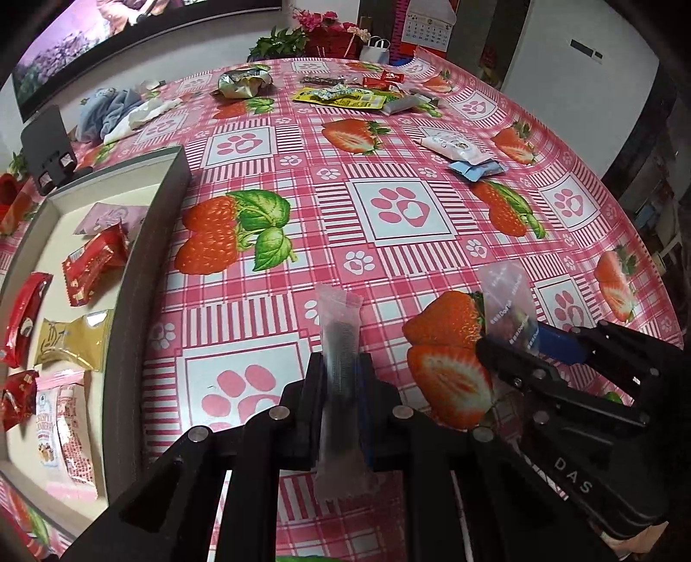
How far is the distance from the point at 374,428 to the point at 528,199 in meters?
0.303

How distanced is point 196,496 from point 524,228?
293 millimetres

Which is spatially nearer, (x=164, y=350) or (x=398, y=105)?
(x=164, y=350)

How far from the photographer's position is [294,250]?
0.166 meters

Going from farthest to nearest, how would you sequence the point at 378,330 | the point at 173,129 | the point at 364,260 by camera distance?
the point at 173,129 → the point at 364,260 → the point at 378,330

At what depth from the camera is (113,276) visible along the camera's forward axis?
0.138 meters

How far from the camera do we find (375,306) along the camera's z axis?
15.1 centimetres

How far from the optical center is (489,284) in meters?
0.128

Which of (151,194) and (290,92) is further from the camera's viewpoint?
(290,92)

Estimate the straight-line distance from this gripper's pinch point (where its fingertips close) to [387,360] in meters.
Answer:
0.026

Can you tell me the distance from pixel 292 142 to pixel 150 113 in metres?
0.305

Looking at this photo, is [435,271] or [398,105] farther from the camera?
[398,105]

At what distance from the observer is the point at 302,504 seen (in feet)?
0.314

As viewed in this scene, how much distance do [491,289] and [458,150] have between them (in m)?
0.177

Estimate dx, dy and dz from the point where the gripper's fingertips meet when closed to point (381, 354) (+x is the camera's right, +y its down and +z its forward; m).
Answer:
(0.022, -0.004, 0.007)

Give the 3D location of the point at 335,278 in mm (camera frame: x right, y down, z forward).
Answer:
(-2, -10, 159)

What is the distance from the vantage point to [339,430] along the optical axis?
0.355 feet

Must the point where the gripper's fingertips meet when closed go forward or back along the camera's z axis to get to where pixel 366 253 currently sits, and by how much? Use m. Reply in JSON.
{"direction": "forward", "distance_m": 0.039}

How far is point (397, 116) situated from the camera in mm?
290

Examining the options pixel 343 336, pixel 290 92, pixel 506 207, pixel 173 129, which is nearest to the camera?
pixel 343 336

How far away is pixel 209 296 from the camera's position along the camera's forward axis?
5.70 inches

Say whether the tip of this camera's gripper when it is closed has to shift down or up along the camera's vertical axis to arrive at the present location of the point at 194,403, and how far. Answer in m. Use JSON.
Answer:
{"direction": "down", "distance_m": 0.021}

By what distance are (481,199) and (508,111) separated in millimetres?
251

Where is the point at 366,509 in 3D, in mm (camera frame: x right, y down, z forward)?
(13, 103, 97)

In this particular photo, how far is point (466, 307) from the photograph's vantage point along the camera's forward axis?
0.157 m

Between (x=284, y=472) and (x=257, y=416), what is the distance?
0.053 meters

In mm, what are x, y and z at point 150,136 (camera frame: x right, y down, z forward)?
(-257, -216, 243)
